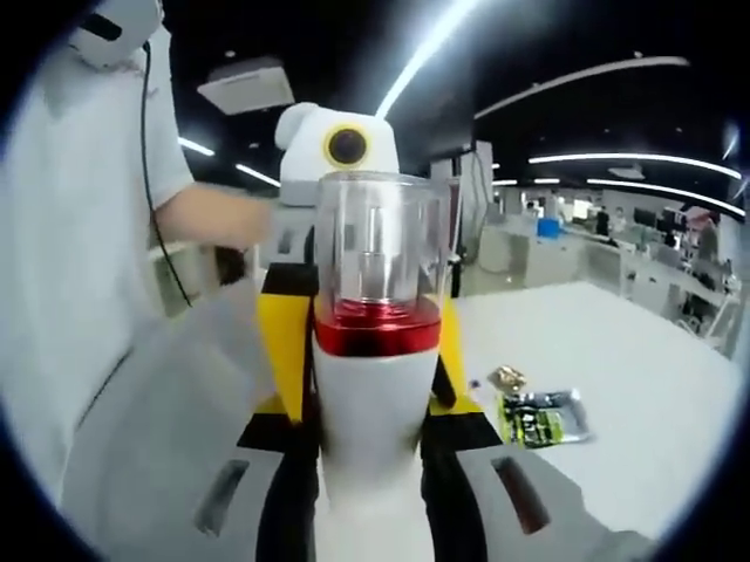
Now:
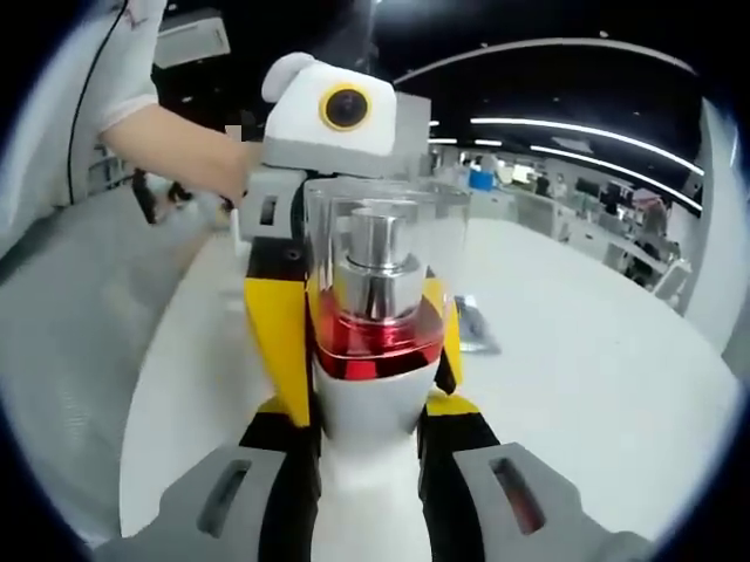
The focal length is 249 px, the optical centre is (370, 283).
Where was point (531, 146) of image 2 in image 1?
[588, 180]
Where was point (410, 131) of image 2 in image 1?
[475, 178]
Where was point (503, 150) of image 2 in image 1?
[562, 187]
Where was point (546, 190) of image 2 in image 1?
[607, 226]
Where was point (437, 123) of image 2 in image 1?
[498, 166]
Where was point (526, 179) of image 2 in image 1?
[586, 215]
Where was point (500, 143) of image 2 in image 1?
[559, 180]
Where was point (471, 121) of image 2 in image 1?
[530, 161]
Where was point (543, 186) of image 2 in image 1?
[603, 222]
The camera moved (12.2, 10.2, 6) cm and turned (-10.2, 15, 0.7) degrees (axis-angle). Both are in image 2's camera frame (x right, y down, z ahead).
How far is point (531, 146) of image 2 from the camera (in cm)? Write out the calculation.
Same point in image 1: (588, 180)
Lens distortion: too large to triangulate
Depth by eye ≈ 374.7 cm
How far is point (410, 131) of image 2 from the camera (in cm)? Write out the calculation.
Same point in image 1: (475, 178)
Lens distortion: too large to triangulate
Depth by eye ≈ 399.5 cm
